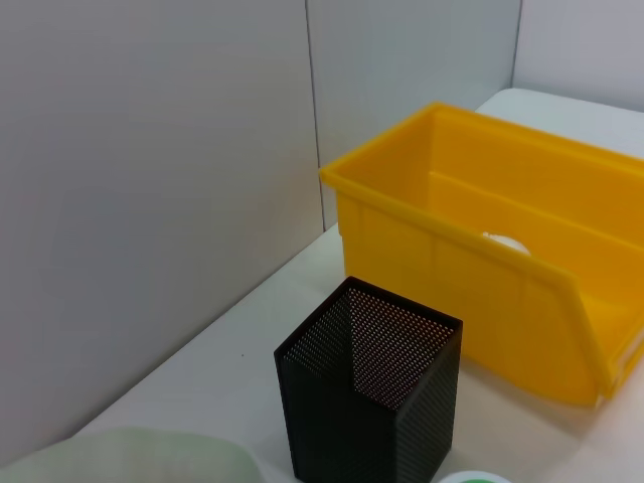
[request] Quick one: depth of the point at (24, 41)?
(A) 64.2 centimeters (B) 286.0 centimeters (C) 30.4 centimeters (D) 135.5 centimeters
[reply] C
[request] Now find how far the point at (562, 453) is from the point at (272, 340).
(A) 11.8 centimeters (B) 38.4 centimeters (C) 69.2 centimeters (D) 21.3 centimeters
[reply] D
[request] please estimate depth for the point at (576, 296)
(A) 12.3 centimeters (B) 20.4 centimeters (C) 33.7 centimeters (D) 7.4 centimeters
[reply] C
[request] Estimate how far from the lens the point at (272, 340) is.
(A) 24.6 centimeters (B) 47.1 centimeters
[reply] B
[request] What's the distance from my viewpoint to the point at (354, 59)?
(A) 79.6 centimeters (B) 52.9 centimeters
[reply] B
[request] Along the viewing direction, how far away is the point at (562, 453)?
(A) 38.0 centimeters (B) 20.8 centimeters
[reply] A
